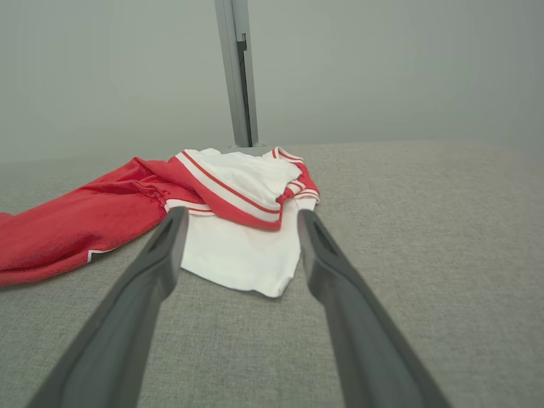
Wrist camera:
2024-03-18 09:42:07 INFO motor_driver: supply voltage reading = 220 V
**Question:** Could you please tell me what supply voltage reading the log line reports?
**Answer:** The log line reports a supply voltage reading of 220 V.

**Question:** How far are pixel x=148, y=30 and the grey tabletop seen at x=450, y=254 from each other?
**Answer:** 699 mm.

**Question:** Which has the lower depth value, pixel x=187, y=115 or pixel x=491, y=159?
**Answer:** Pixel x=491, y=159.

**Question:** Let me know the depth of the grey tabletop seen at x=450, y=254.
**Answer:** 229 mm.

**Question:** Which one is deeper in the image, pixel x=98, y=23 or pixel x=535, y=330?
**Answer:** Pixel x=98, y=23.

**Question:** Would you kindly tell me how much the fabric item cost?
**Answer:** I'm sorry, but I can't tell its price from a photo.

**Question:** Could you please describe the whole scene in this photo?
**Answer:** A crumpled piece of red and white fabric with striped trim lies on a grey, textured surface. Two dark grey gripper fingers reach in from the bottom of the view, and behind the surface there is a plain pale backdrop with a vertical metallic post.

